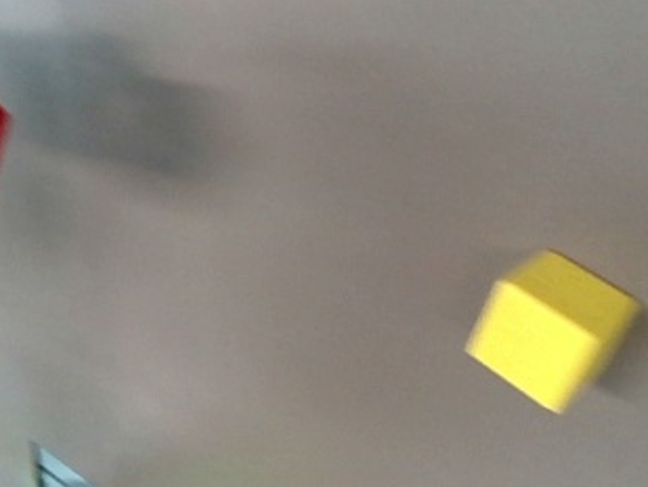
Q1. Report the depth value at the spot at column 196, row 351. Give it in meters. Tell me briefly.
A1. The z-distance from the camera to the spot at column 196, row 351 is 0.655 m.

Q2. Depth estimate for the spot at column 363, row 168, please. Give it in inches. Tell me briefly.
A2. The spot at column 363, row 168 appears at a camera distance of 19.0 in.

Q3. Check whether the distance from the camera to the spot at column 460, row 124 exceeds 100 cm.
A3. No

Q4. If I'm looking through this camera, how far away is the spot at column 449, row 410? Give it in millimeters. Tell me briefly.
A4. The spot at column 449, row 410 sits 501 mm from the camera.

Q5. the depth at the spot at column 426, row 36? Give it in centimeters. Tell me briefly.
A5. The estimated depth of the spot at column 426, row 36 from the camera is 42.8 cm.

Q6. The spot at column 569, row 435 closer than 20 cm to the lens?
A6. No

